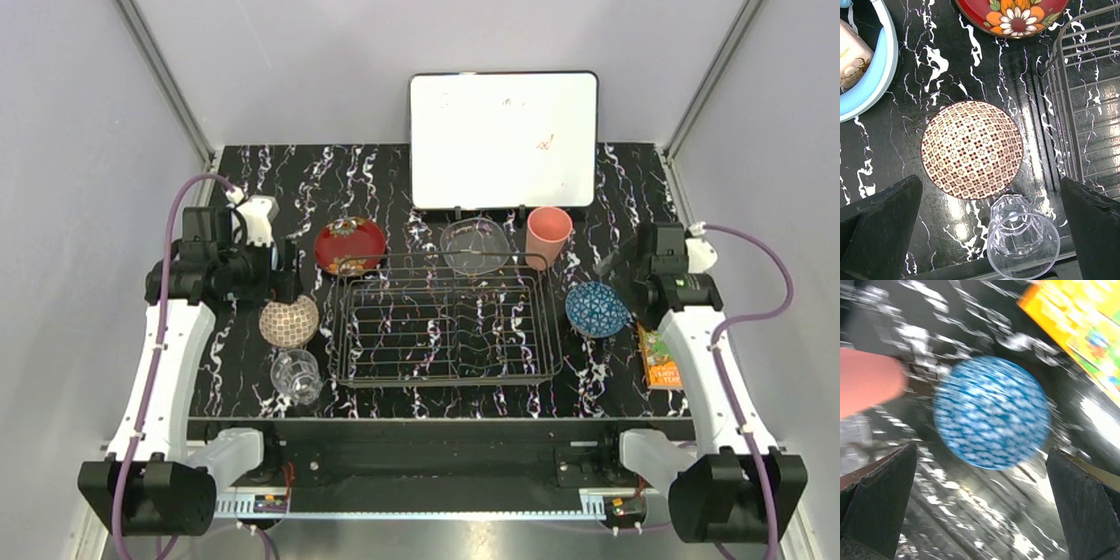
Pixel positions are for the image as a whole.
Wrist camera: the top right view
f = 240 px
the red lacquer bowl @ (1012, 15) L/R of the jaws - right
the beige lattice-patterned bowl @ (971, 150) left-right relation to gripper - left
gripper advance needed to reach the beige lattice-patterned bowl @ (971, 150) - 7.8cm
